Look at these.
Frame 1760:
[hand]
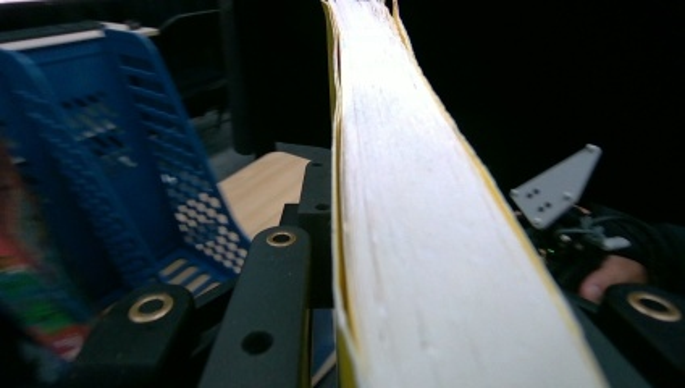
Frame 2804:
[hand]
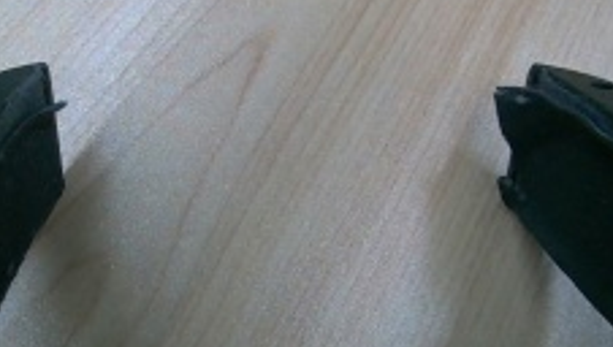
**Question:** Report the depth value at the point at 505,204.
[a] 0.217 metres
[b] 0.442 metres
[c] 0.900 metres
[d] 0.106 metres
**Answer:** [d] 0.106 metres

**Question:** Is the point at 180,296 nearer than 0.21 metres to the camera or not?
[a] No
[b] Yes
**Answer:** [b] Yes

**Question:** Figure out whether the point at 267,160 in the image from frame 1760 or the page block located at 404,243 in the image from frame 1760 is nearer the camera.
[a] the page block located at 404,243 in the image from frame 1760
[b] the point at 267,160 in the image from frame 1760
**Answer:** [a] the page block located at 404,243 in the image from frame 1760

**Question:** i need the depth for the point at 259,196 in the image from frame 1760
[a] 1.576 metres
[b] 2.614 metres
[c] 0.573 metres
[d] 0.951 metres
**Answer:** [c] 0.573 metres

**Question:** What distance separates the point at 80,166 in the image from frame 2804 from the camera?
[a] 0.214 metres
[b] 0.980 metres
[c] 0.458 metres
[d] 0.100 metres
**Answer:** [d] 0.100 metres

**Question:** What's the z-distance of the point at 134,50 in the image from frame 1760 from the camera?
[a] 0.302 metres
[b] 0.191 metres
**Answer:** [a] 0.302 metres

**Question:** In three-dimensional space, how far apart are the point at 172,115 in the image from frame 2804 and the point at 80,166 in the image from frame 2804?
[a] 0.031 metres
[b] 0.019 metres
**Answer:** [b] 0.019 metres

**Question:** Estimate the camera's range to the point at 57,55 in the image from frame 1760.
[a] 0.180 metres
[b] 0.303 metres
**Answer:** [b] 0.303 metres

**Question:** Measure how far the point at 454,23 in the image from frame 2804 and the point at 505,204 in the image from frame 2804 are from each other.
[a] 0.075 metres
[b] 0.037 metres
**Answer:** [b] 0.037 metres

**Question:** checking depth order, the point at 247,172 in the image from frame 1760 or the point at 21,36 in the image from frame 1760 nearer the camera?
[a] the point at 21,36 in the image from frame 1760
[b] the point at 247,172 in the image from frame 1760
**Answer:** [b] the point at 247,172 in the image from frame 1760

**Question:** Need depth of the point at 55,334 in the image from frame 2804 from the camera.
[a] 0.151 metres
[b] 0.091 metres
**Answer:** [b] 0.091 metres

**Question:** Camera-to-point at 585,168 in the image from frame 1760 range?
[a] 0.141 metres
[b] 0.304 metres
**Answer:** [b] 0.304 metres

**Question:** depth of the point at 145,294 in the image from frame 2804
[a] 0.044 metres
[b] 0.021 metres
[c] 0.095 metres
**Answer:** [c] 0.095 metres

